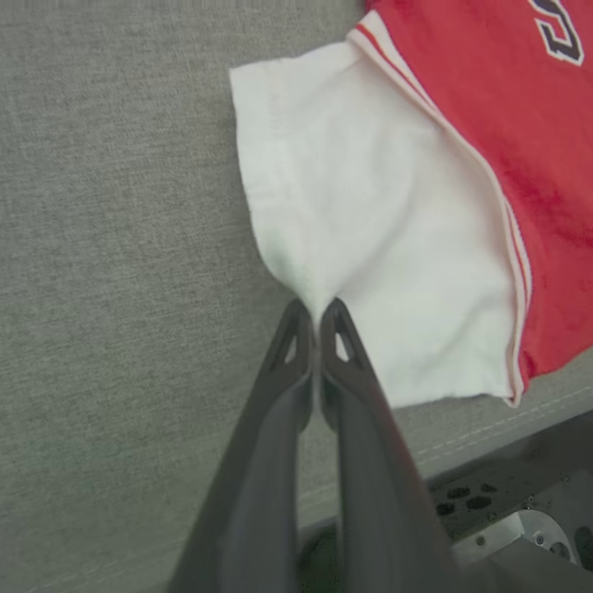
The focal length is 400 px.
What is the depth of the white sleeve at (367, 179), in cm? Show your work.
Physical size ≈ 13.9 cm
Edge pixels: (337, 44), (417, 402)
Apparent size = √((417 − 337)² + (402 − 44)²) = 367 px
Depth = focal length × physical size / apparent size = 400 × 13.9 / 367 = 15.1 cm
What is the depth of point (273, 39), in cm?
14.9
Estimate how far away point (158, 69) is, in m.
0.136
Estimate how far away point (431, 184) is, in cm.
15.5
